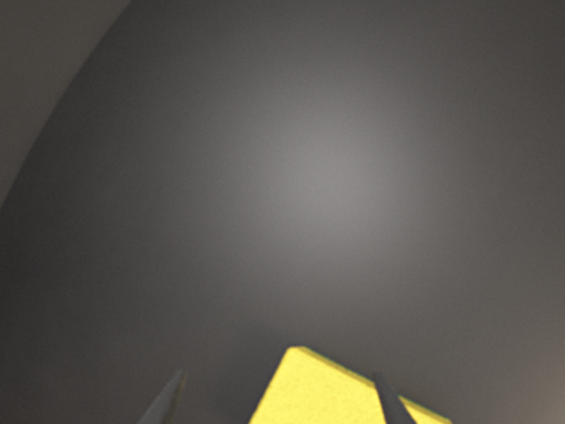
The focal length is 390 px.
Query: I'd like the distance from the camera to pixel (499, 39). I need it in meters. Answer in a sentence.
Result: Measured from the camera, pixel (499, 39) is 0.279 meters away.
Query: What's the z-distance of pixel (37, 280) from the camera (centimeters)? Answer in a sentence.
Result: Relative to the camera, pixel (37, 280) sits at a depth of 33.7 centimeters.
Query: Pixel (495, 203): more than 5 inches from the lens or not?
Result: Yes.
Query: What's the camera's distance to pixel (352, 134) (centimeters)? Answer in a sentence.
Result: Relative to the camera, pixel (352, 134) sits at a depth of 28.7 centimeters.
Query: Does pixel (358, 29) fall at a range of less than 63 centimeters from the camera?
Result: Yes.
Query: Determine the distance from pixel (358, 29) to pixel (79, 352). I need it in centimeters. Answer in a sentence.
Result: The real-world distance between pixel (358, 29) and pixel (79, 352) is approximately 37.2 centimeters.
